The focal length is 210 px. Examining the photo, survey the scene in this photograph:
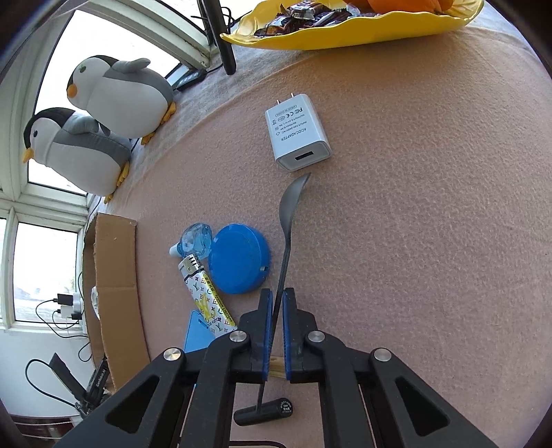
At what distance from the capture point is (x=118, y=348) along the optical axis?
0.179 m

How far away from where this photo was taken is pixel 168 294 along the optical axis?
0.201 metres

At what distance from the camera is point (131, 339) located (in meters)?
0.201

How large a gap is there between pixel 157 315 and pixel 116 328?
0.063 meters

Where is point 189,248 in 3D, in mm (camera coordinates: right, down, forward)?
(-71, 8, 165)

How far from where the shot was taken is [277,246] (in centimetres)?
14.2

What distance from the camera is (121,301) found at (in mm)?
208

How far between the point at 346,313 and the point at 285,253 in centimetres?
5.2

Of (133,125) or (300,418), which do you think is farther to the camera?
(133,125)

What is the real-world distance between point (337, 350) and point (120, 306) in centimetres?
26.1

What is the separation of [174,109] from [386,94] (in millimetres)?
306

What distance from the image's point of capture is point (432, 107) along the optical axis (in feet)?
0.310

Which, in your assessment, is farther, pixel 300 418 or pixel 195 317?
pixel 195 317

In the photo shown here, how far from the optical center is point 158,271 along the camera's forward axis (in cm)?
21.6

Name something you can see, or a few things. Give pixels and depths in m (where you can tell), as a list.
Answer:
- metal spoon (288,220): 0.126 m
- clear blue bottle (193,239)
- patterned lighter (205,296): 0.148 m
- white AC adapter (296,132): 0.120 m
- blue round lid (238,263): 0.139 m
- yellow dish (345,31)

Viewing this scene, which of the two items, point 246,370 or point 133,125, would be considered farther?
point 133,125

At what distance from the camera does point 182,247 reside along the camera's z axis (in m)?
0.172

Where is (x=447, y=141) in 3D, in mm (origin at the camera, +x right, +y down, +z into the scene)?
(106, -61, 90)
